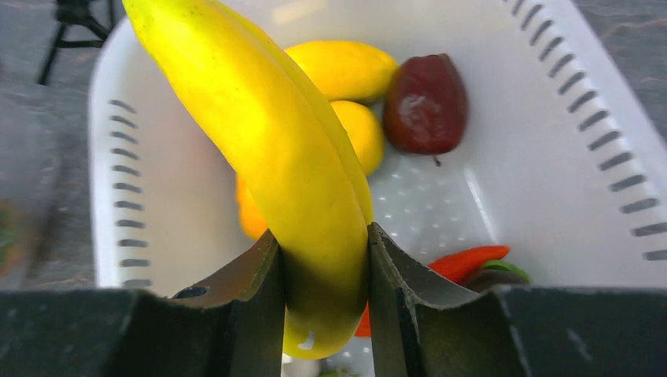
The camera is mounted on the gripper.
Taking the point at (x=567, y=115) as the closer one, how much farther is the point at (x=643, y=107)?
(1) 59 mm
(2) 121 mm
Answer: 2
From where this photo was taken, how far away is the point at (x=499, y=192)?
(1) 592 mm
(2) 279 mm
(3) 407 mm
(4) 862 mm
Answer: 2
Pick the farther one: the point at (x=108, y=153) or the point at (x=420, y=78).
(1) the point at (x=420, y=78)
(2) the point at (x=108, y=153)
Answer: 1
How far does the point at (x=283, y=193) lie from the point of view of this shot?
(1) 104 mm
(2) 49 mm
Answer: 1
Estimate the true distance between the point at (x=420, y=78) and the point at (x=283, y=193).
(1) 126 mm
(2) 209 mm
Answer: 2
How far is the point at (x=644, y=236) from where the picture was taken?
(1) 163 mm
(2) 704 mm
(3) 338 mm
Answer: 1
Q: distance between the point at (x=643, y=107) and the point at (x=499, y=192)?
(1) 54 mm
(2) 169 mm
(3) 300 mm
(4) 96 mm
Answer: 2
